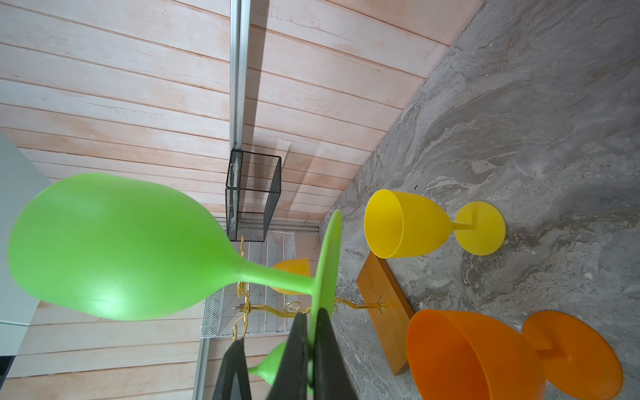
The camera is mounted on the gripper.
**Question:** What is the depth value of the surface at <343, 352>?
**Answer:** 715 mm

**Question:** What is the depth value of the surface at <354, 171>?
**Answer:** 752 mm

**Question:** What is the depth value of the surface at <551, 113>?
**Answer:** 265 mm

